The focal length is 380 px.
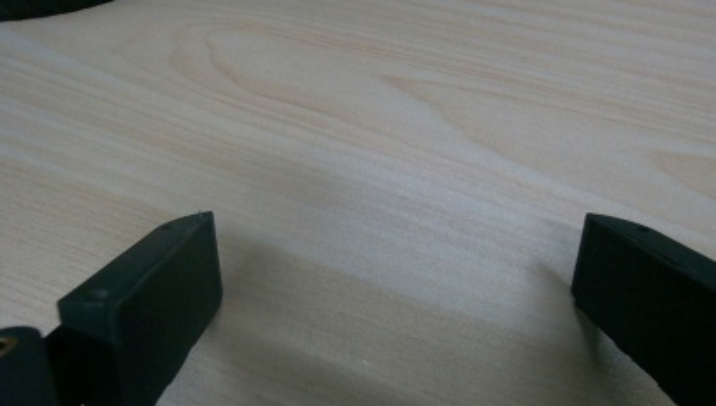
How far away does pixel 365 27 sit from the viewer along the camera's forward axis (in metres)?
0.14

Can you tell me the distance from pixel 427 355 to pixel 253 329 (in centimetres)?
4.3

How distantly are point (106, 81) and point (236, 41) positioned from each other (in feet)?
0.15

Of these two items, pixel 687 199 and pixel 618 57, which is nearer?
pixel 687 199

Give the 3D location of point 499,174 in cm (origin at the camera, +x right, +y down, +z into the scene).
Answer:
(4.2, -0.8, 11.4)

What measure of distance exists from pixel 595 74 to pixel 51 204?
0.18m

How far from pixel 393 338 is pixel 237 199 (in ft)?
0.19

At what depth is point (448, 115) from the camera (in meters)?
0.12

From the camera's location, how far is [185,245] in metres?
0.07

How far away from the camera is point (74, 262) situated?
0.10 metres

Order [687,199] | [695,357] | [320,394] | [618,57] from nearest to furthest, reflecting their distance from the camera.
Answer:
[695,357] → [320,394] → [687,199] → [618,57]

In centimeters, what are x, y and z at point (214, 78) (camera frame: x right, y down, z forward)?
(-5.0, -4.4, 13.3)

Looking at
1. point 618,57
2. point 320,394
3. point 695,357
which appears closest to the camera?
point 695,357

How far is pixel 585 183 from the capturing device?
0.11m

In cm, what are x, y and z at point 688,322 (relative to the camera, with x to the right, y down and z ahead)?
(5.4, 1.9, 6.1)

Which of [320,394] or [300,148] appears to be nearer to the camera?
[320,394]

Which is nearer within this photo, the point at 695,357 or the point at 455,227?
the point at 695,357

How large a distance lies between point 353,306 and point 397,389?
2.2 centimetres

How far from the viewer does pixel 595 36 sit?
0.463 feet

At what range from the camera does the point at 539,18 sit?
0.478 ft

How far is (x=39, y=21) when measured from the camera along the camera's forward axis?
5.82 inches

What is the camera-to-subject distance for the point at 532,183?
112 millimetres

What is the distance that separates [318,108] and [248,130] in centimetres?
2.4
